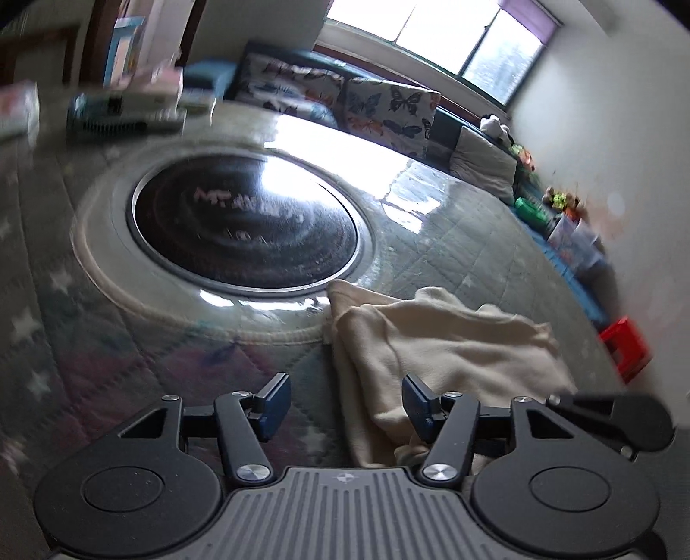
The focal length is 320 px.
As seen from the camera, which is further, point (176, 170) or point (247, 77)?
point (247, 77)

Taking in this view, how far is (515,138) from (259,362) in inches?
131.21

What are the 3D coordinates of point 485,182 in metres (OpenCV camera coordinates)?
(0.984, -0.865, 2.018)

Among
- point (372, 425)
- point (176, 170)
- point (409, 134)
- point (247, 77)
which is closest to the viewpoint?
point (372, 425)

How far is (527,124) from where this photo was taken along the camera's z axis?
7.752 feet

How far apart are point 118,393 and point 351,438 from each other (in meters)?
0.13

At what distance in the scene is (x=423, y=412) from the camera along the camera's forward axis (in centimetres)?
11.1

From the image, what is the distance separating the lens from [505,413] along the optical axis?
0.10 m

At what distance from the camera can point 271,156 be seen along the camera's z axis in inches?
14.87

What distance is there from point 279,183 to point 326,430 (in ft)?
0.90

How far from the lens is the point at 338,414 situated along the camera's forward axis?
7.31 inches

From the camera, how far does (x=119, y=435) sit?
0.213 feet

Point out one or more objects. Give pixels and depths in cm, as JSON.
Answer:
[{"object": "dark round hob", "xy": [246, 228], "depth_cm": 26.6}, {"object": "table", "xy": [466, 241], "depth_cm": 43.9}]

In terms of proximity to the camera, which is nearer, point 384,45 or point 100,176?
point 100,176

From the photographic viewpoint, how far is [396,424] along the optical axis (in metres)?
0.17

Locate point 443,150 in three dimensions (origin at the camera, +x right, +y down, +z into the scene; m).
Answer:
(0.682, -1.097, 2.031)

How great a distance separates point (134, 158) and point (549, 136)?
305.4cm

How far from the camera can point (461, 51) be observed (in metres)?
2.13
